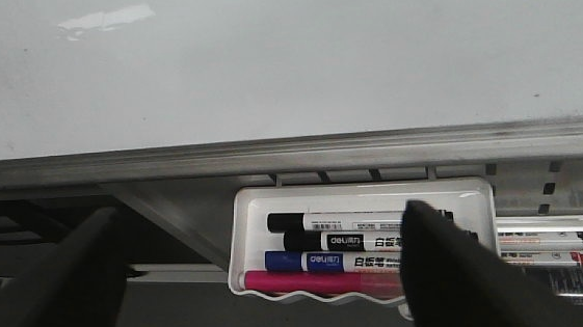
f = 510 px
Input: how far should the hand go to the side and up or down to be in front of the marker tray at pixel [361, 245]
Output: 8.2 centimeters to the right and 17.4 centimeters down
Input: How far ahead of your fingertips is the marker tray at pixel [361, 245], counting only the way the gripper faces?
Output: 23.7 centimeters
